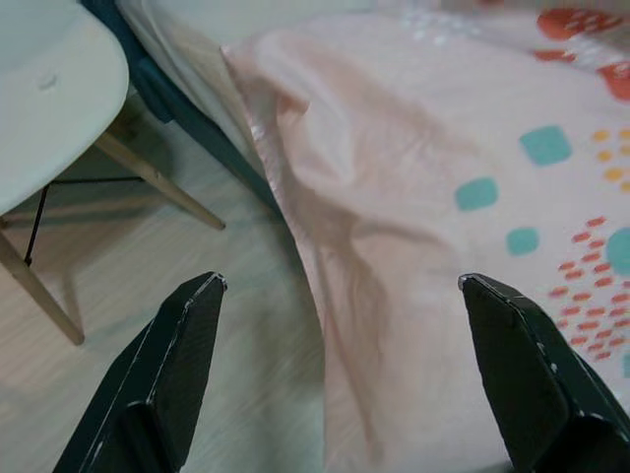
What is the distance between the camera and the pink pillow at <412, 196> in inches? Return JSON.
=> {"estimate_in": 11.2}
If you measured straight from the point at <424, 381> to the point at <518, 138> with a ruler, what would you get in inches? Return JSON.
=> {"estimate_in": 6.9}
Estimate how far from the lens the point at <394, 344> is. In inches, please. Return JSON.
=> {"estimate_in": 10.5}
is the camera less than 4 inches away from the point at <137, 422>
Return JSON.
=> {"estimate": true}
Is the point at <424, 381> less than 20 inches out from the lens? Return JSON.
=> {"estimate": true}
i need the depth for the point at <518, 138>
In inches, please. Return JSON.
=> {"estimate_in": 10.6}
